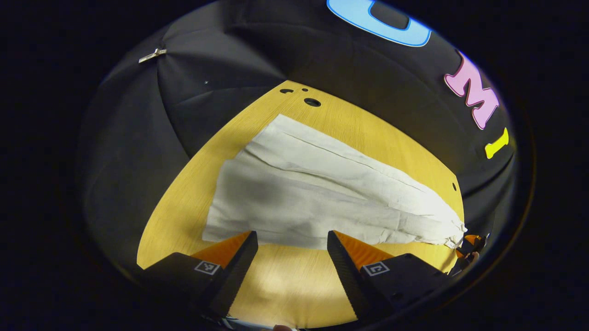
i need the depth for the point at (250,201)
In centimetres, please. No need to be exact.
19 centimetres, roughly.

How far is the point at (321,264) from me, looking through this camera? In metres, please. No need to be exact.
Roughly 0.16 metres from the viewpoint.

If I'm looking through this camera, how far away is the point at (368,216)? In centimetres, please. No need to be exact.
22 centimetres from the camera.

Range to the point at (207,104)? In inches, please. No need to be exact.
18 inches.

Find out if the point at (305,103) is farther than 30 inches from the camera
no

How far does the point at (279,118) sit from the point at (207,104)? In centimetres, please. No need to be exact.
I'd say 36 centimetres.

